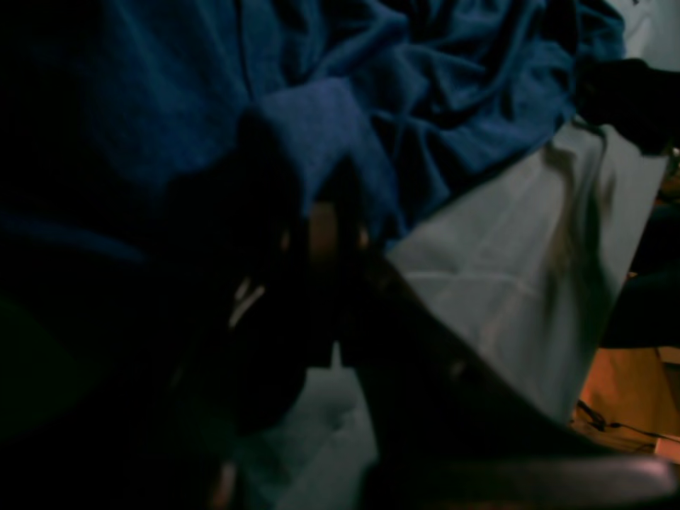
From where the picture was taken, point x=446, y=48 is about 9.6 inches away.
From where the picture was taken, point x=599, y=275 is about 13.7 inches away.
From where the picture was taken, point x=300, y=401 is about 6.1 inches away.
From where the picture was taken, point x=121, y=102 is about 4.5 inches away.
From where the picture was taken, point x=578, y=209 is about 13.1 inches away.
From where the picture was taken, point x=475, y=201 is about 9.8 inches away.
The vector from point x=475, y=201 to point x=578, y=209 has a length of 5.5 inches.
